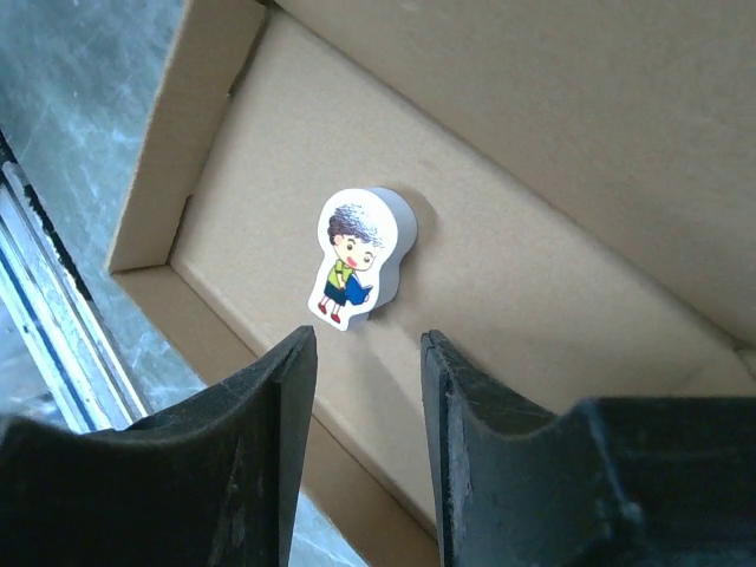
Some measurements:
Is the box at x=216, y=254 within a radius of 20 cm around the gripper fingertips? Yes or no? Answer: Yes
